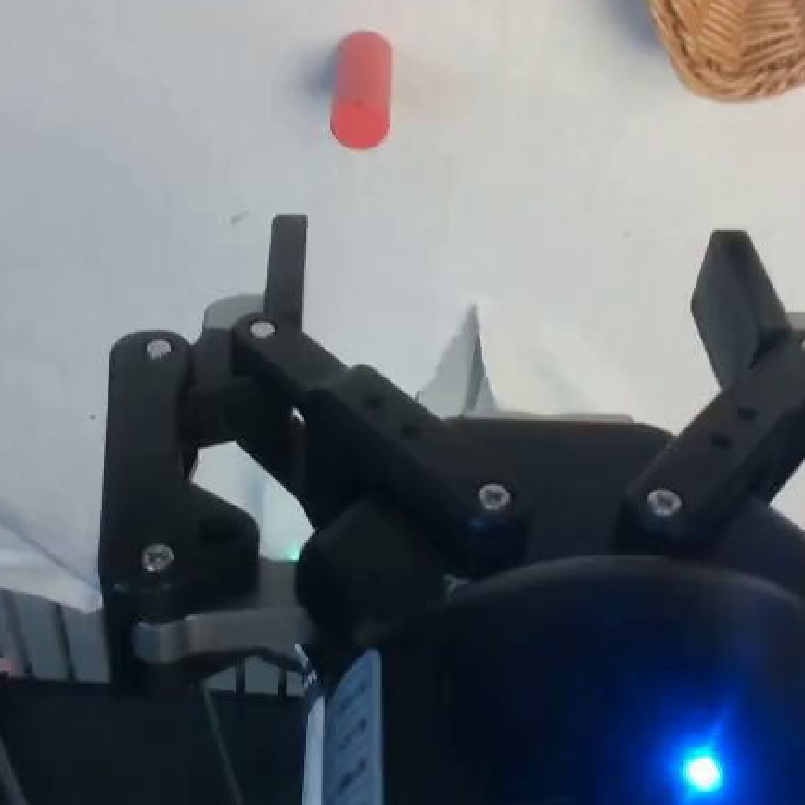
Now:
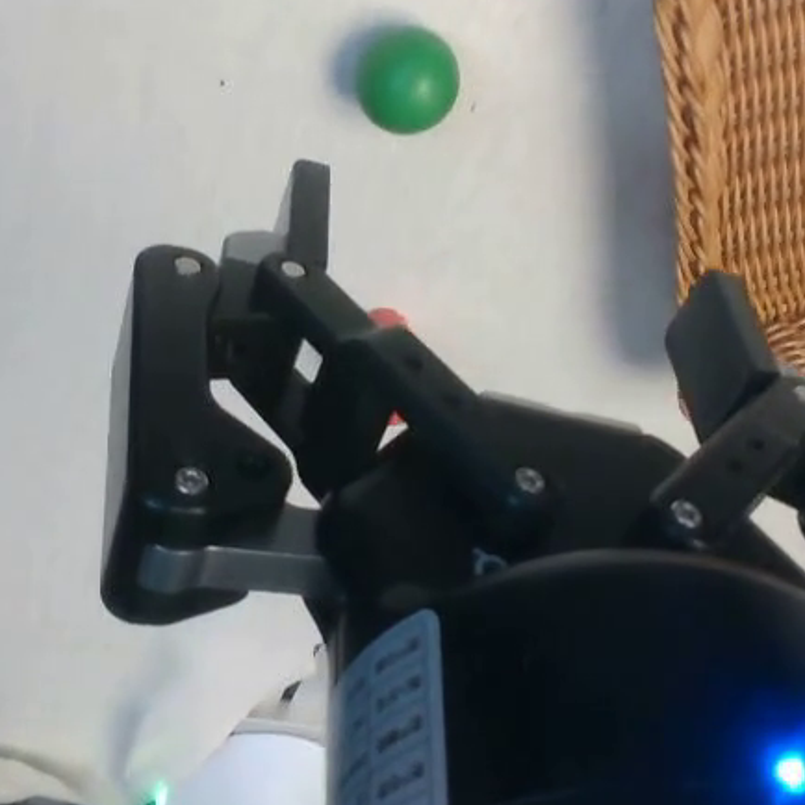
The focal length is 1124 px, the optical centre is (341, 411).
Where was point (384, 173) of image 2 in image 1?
out of view
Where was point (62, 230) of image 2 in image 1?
[14, 12]
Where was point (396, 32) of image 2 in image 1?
out of view
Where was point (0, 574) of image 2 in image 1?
[93, 364]
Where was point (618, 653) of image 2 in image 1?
on the gripper
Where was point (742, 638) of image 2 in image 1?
on the gripper
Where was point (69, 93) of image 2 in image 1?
out of view
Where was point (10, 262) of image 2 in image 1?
out of view
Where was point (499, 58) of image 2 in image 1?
out of view
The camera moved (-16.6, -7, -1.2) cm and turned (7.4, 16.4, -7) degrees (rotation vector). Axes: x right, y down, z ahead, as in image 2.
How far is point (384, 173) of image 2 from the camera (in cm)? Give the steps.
Same point in image 1: out of view, so can't triangulate
Depth ≈ 53.1 cm
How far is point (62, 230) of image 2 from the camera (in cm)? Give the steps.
Same point in image 1: (14, 12)
Lens distortion: small
Corrected for the turn = (14, 12) rotated by (-7.4, -16.4, 7) degrees = (-304, 70)
Parallax in x = -304 − 62 = -366 px
Pixels from centre = -304 − 341 = -645 px
Depth = (focal length × move right − pixels from centre × move ahead) / parallax = (1124 × (-16.6) − (-645) × (-1.2)) / (-366) = (-18658.4 − 774) / (-366) = -19432.4 / (-366) = 53.1 cm
